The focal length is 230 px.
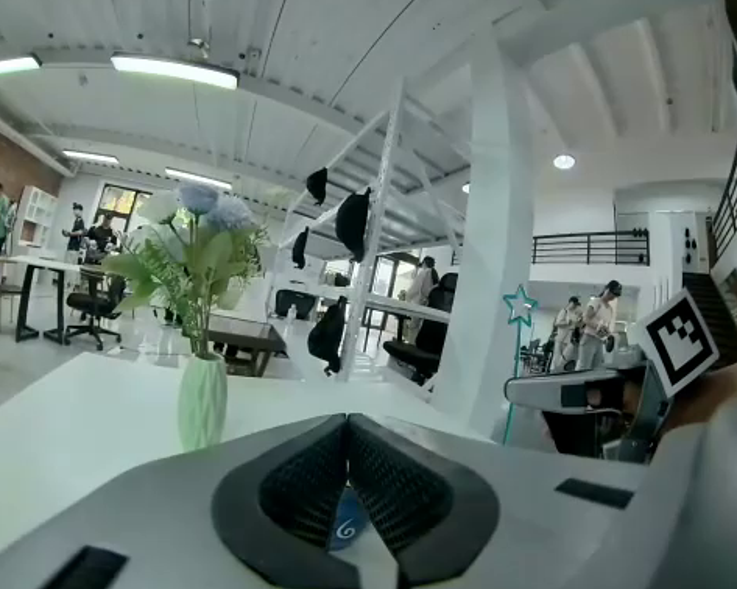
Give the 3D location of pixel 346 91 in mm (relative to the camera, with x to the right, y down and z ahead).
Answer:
(-181, -2108, 2003)

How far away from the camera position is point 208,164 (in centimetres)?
334.7

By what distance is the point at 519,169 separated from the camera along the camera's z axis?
37.75 inches

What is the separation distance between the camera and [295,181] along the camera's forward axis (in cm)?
417.3

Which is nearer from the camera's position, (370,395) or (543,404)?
(543,404)

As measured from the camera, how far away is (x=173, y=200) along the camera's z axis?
16.8 centimetres

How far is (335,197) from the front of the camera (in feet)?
6.929

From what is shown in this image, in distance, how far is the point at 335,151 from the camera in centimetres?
318.8

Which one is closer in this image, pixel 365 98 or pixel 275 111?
pixel 365 98

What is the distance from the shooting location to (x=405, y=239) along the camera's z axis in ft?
5.161

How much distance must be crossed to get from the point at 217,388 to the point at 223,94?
344.9cm

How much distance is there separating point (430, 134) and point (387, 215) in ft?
1.645

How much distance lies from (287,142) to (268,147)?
1.334 ft

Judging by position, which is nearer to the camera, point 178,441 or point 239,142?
point 178,441

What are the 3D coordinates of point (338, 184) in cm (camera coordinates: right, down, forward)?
(-23.6, -92.3, 186.2)

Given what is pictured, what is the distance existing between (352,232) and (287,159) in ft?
11.950

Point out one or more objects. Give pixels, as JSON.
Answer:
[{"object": "stick", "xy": [519, 307]}]

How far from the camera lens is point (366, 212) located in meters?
0.874
